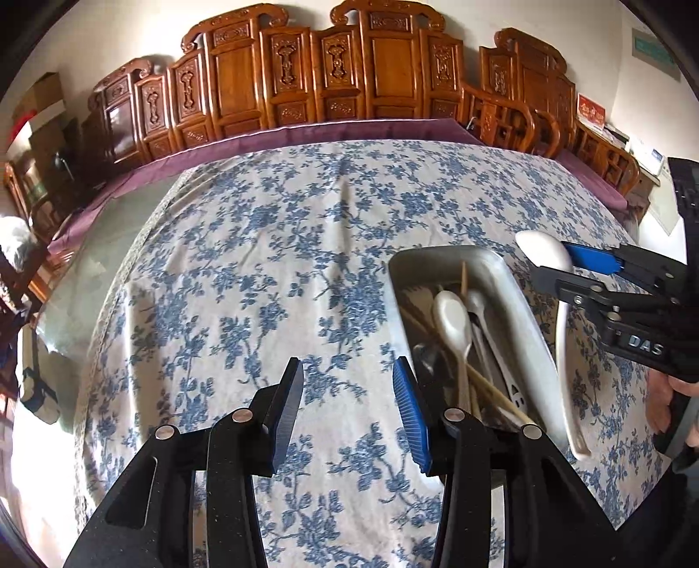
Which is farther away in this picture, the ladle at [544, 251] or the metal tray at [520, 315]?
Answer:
The metal tray
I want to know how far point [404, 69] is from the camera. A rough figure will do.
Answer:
0.86 metres
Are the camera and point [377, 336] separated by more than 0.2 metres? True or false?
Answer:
True
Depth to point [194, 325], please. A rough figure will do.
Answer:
0.26 metres
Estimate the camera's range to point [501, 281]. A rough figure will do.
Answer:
0.24 metres
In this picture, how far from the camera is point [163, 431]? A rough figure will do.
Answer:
0.06 metres
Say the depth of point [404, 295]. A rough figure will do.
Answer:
0.26 metres
